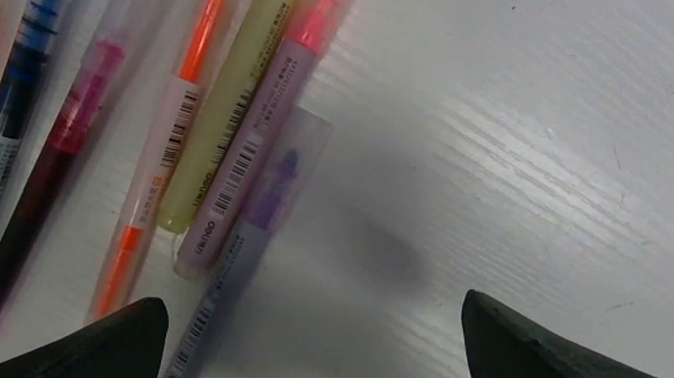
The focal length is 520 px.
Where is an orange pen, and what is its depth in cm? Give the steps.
Position in the image: (138, 217)
Edge pixels: (154, 119), (188, 131)
Size in the image = sqrt((188 - 154)^2 + (131 - 119)^2) = 36 px
Actual size ≈ 1.1 cm
Depth = focal length * actual size / size in the image = 520 * 1.1 / 36 = 15.9 cm
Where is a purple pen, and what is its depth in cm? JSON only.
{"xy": [295, 157], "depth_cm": 16.4}
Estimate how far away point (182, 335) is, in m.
0.175
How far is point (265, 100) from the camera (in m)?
0.154
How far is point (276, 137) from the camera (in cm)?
16.1
